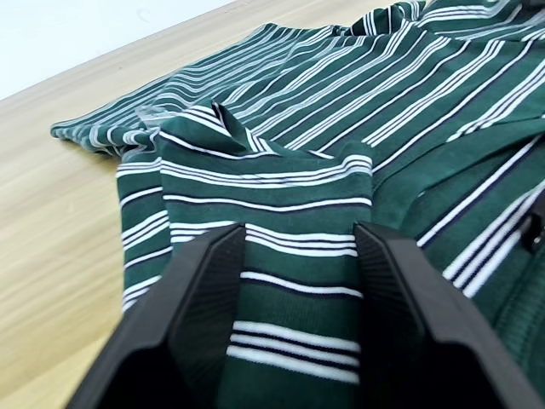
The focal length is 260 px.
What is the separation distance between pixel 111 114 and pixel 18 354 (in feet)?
0.682

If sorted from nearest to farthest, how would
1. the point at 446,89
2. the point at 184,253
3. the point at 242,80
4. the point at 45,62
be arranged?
the point at 184,253
the point at 446,89
the point at 242,80
the point at 45,62

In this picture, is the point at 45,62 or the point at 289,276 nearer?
the point at 289,276

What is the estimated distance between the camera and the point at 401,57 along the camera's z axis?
0.673 feet

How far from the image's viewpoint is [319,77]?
0.706ft

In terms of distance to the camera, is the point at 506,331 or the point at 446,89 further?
the point at 446,89

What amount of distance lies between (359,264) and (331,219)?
23 mm

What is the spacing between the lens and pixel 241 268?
96mm

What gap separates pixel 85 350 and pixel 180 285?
87 mm

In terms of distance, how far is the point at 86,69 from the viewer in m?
0.470

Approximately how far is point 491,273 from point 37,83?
735 mm

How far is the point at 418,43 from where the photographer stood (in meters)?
0.212

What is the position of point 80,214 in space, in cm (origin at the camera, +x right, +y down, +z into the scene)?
(-13.3, -0.2, 17.2)

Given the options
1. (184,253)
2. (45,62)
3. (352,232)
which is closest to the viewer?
(184,253)

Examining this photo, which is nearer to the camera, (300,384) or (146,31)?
(300,384)

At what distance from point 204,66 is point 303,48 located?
0.121 metres

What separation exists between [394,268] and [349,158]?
0.254 ft

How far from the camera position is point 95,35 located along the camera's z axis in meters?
0.509

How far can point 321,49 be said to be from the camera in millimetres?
255

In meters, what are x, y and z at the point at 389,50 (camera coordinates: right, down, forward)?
(0.092, -0.142, 0.219)

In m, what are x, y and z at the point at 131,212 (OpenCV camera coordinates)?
(-0.078, -0.003, 0.135)

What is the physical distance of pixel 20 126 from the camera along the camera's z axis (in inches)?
13.15

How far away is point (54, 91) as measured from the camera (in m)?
0.418
